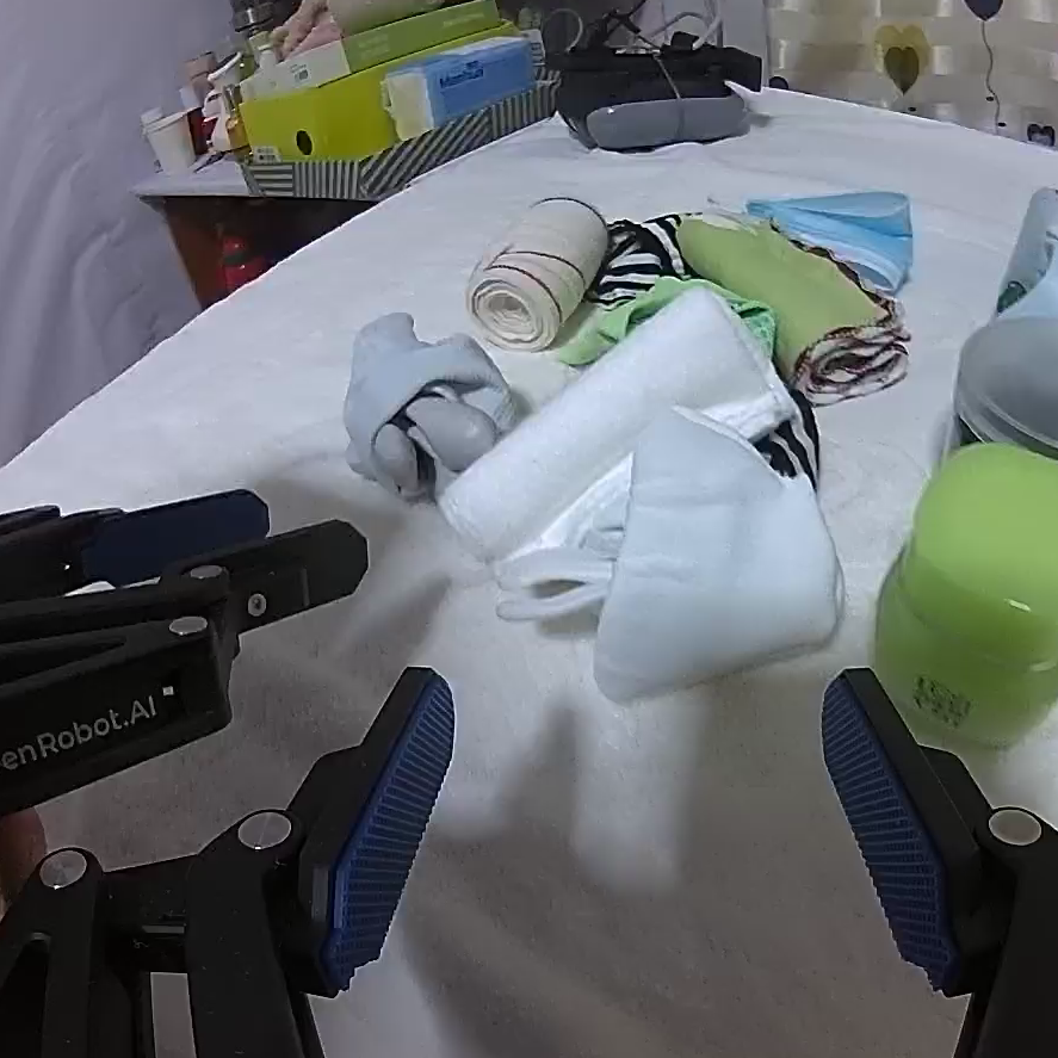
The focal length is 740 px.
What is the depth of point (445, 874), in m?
0.15
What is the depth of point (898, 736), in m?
0.09
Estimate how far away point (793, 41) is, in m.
0.61
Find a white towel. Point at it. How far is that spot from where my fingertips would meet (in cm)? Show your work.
Where the fingertips would meet: pixel (636, 698), depth ≈ 12.9 cm
White towel: pixel (532, 280), depth ≈ 29.1 cm
Forward = object depth - fingertip depth = 29.1 - 12.9 = 16.2 cm
Right of the fingertips ≈ -4.1 cm
Down from the fingertips ≈ -12.5 cm
Distance = √(forward² + right² + down²) = √(16.2² + (-4.1)² + (-12.5)²) = 20.9 cm
